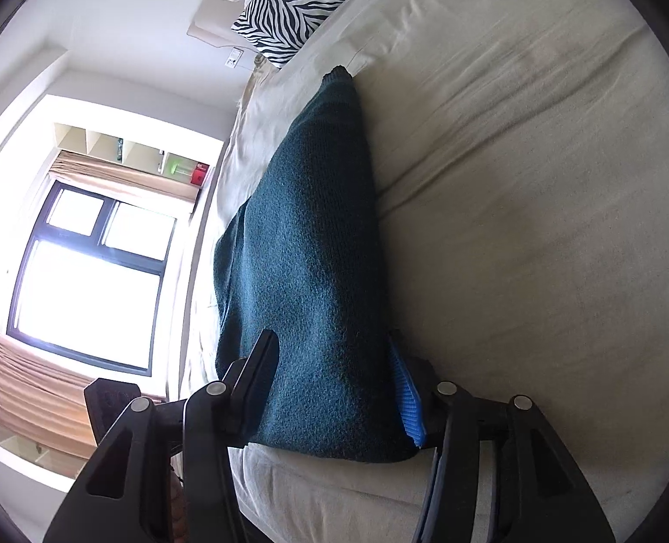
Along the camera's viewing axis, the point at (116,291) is 1.86 m out.
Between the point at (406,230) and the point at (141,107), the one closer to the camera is the point at (406,230).
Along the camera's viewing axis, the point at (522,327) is 0.11 m out.
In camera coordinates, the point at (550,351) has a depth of 0.09 m.
